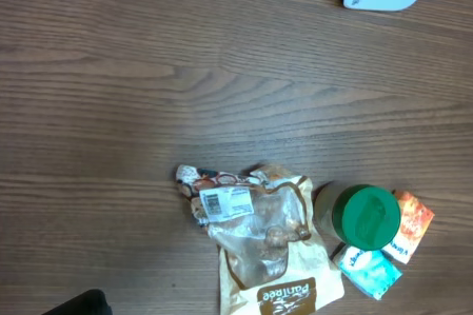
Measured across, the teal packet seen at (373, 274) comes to 5 centimeters.
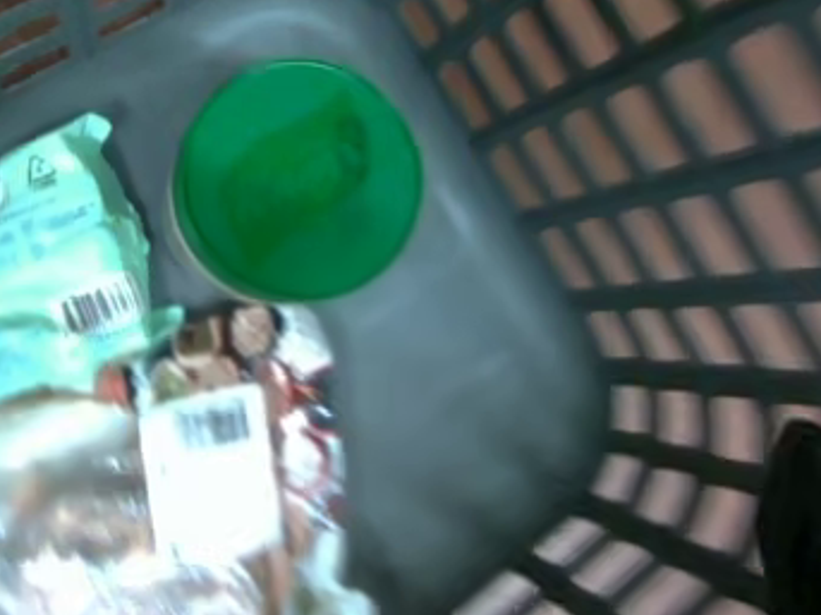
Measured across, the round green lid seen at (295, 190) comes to 7 centimeters.
